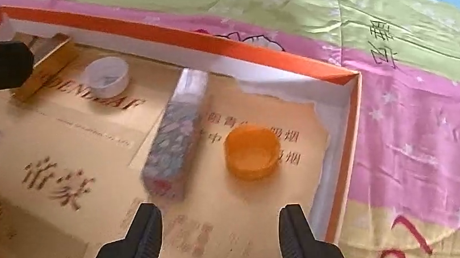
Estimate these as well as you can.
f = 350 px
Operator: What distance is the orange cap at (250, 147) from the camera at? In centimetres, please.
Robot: 19.2 centimeters
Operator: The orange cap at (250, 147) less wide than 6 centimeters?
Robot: Yes
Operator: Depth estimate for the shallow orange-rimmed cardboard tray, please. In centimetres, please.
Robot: 21.5 centimeters
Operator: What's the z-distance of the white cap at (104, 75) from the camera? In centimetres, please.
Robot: 22.6 centimeters
